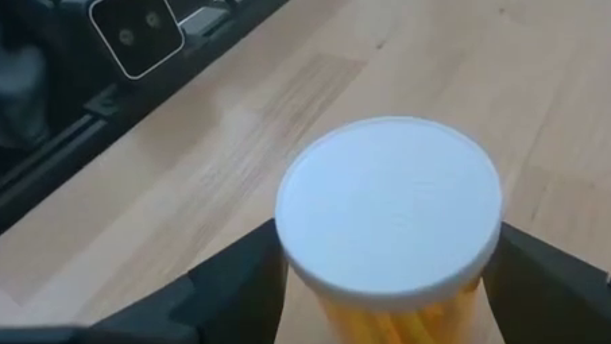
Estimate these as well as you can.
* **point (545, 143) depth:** 6.5 in
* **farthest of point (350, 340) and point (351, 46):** point (351, 46)
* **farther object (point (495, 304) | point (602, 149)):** point (602, 149)
